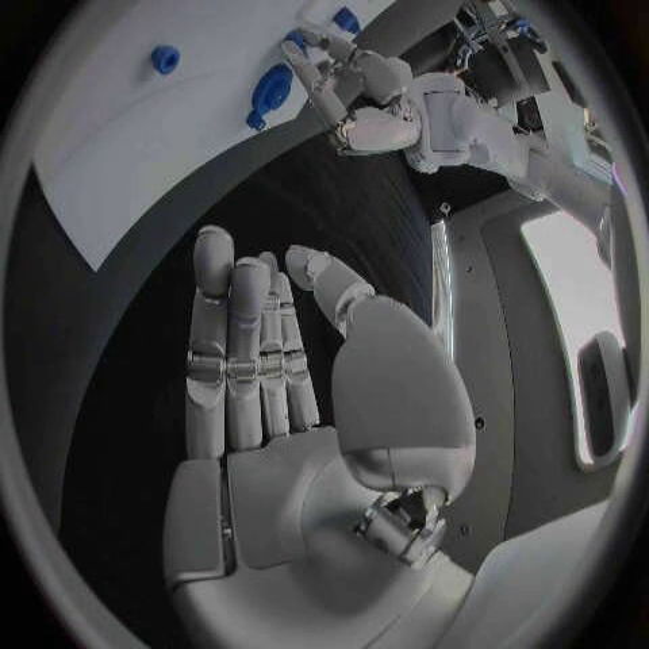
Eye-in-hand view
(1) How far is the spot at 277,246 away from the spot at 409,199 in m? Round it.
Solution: Approx. 1.9 meters.
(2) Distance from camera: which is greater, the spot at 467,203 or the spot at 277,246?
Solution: The spot at 467,203.
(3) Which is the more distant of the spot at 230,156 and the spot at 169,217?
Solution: The spot at 230,156.
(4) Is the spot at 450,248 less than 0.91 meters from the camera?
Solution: No.
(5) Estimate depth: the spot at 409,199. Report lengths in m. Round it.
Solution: Approx. 1.8 meters.
